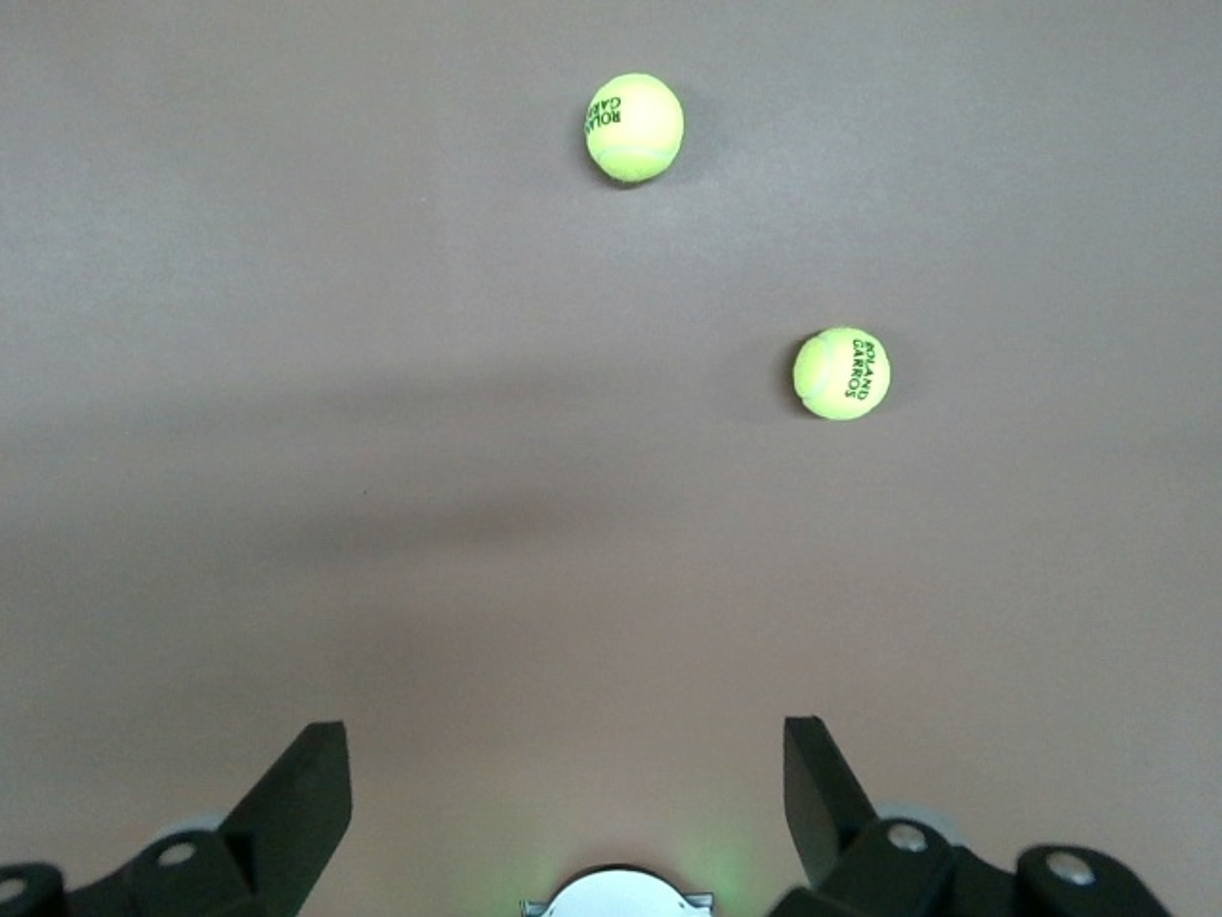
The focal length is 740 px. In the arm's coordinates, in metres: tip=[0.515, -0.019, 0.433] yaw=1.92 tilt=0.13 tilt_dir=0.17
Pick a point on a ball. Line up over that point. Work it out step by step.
Ball: at (634, 115)
Spot straight below the gripper: (609, 402)
Error right in the picture ≈ 0.020 m
Error up in the picture ≈ 0.200 m
Picture right, in the arm's axes = (cos(yaw), sin(yaw)) = (cos(1.92), sin(1.92)) = (-0.342, 0.940)
Picture up, in the arm's axes = (-sin(yaw), cos(yaw)) = (-0.940, -0.342)
Move = error right × picture right + error up × picture up = 0.020 × (-0.342, 0.940) + 0.200 × (-0.940, -0.342) = (-0.195, -0.050) m
New position = tip + move = (0.515, -0.019) + (-0.195, -0.050) = (0.320, -0.069) m
Length of the move = √((-0.195)² + (-0.050)²) = 0.201 m
Lined up to begin with (within 0.02 m)? 0.201 ≥ 0.02, so no
